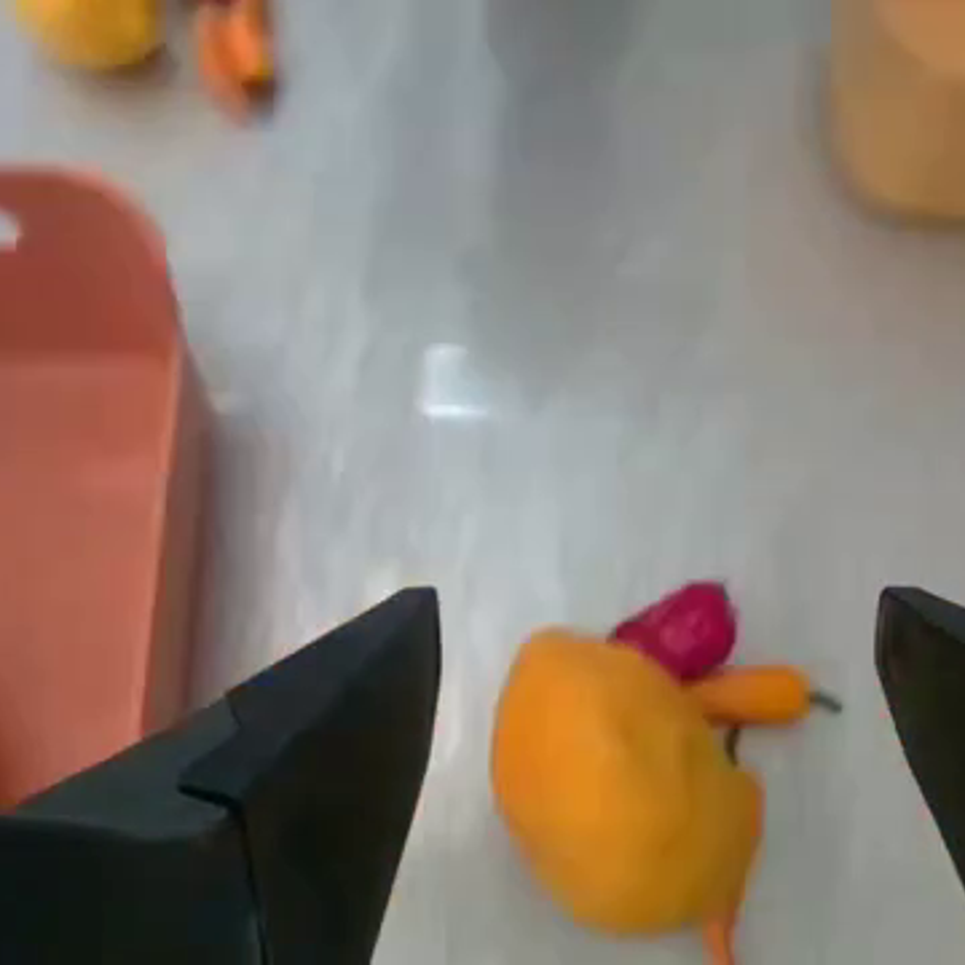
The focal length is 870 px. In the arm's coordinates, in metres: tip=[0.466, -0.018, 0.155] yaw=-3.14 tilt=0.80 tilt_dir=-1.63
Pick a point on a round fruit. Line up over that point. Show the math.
Round fruit: pixel (620, 784)
Going straight down, the gripper lands at: (603, 760)
Offset right in the image ≈ 0.004 m
Offset up in the image ≈ -0.005 m
Image right, in the arm's axes = (cos(yaw), sin(yaw)) = (cos(-3.14), sin(-3.14)) = (-1.000, -0.002)
Image up, in the arm's axes = (-sin(yaw), cos(yaw)) = (0.002, -1.000)
Move = offset right · image right + offset up · image up = 0.004 · (-1.000, -0.002) + (-0.005) · (0.002, -1.000) = (-0.004, 0.005) m
Goal = tip + move = (0.466, -0.018) + (-0.004, 0.005) = (0.462, -0.013) m
Length of the move = √((-0.004)² + 0.005²) = 0.006 m
Lined up before moving (within 0.02 m)? 0.006 < 0.02, so yes
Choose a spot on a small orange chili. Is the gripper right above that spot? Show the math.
Small orange chili: pixel (762, 698)
Going straight down, the gripper lands at: (603, 760)
Offset right in the image ≈ 0.048 m
Offset up in the image ≈ 0.023 m
Image right, in the arm's axes = (cos(yaw), sin(yaw)) = (cos(-3.14), sin(-3.14)) = (-1.000, -0.002)
Image up, in the arm's axes = (-sin(yaw), cos(yaw)) = (0.002, -1.000)
Move = offset right · image right + offset up · image up = 0.048 · (-1.000, -0.002) + 0.023 · (0.002, -1.000) = (-0.048, -0.023) m
Goal = tip + move = (0.466, -0.018) + (-0.048, -0.023) = (0.418, -0.041) m
Length of the move = √((-0.048)² + (-0.023)²) = 0.053 m
Lined up (within 0.02 m)? 0.053 ≥ 0.02, so no
